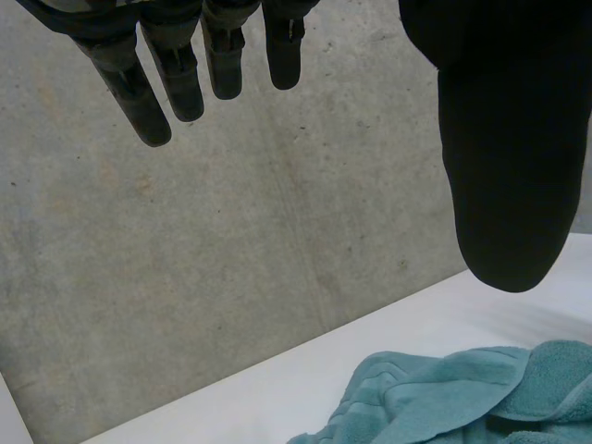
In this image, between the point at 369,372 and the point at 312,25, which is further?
the point at 312,25

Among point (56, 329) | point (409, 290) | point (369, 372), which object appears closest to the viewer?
point (369, 372)

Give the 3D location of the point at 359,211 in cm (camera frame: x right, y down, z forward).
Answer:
(13.5, -3.0, 78.6)

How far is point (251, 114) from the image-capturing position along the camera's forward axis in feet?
2.327

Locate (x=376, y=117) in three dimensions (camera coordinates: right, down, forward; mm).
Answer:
(173, -233, 786)

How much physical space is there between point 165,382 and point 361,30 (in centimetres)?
81.5

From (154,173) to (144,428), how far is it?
1.500 ft

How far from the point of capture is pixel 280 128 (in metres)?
0.727

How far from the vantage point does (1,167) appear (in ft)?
1.962

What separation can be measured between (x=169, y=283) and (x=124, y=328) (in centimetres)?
11.4

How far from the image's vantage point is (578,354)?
1.238ft

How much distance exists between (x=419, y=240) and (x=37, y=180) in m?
0.764

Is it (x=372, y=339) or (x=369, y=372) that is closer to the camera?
(x=369, y=372)

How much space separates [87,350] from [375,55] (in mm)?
815

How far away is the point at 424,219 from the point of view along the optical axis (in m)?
0.833

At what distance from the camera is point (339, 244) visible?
77.7 cm

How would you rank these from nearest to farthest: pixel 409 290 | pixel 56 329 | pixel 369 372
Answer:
pixel 369 372 → pixel 56 329 → pixel 409 290

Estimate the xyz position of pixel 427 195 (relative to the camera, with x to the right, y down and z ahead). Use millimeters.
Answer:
(300, -68, 832)

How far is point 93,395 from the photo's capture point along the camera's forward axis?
0.657 meters

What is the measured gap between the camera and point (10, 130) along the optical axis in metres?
0.598

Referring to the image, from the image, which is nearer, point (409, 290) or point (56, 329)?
point (56, 329)

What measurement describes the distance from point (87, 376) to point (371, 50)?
2.796 feet

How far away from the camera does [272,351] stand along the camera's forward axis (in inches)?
29.37
